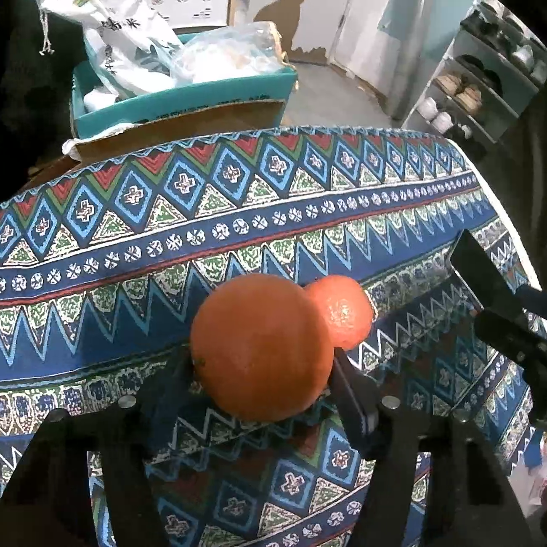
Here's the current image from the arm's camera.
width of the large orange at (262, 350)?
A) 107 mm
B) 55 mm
B
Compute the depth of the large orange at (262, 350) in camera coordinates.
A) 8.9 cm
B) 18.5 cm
A
